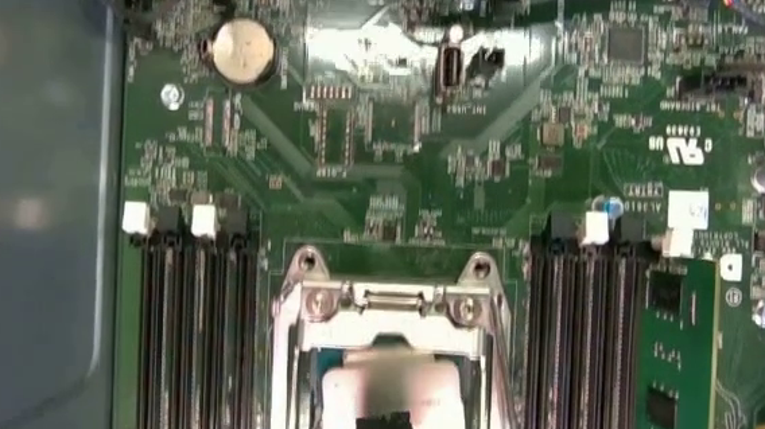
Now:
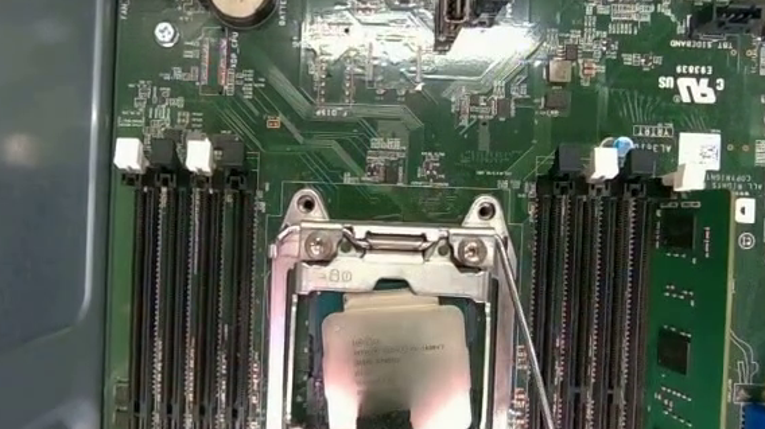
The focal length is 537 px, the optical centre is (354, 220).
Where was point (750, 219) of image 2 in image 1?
[737, 276]
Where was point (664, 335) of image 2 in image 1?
[653, 393]
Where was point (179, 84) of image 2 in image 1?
[184, 144]
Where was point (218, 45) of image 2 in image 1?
[222, 106]
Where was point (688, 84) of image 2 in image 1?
[678, 144]
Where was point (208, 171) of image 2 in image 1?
[212, 235]
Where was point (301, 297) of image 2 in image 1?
[302, 353]
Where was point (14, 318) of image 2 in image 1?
[27, 386]
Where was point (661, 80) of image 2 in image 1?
[651, 141]
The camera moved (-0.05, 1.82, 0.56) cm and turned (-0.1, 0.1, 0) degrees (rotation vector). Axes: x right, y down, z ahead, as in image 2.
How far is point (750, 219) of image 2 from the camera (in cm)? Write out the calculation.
In image 1: (737, 276)
Lens distortion: small
Corrected for the turn = (737, 276) rotated by (0.1, -0.1, 0) degrees = (736, 275)
Parallax in y = 275 - 219 = 56 px
Pixels from centre = 275 - 220 = 55 px
Depth = (focal length * move down - pixels from centre * move ahead) / parallax = (537 * 1.82 - 55 * 0.56) / 56 = (977.34 - 30.8) / 56 = 946.54 / 56 = 16.9 cm
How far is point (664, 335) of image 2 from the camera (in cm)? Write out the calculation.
In image 1: (653, 393)
Lens distortion: small
Corrected for the turn = (653, 393) rotated by (0.1, -0.1, 0) degrees = (652, 392)
Parallax in y = 392 - 335 = 57 px
Pixels from centre = 392 - 220 = 172 px
Depth = (focal length * move down - pixels from centre * move ahead) / parallax = (537 * 1.82 - 172 * 0.56) / 57 = (977.34 - 96.32) / 57 = 881.02 / 57 = 15.5 cm
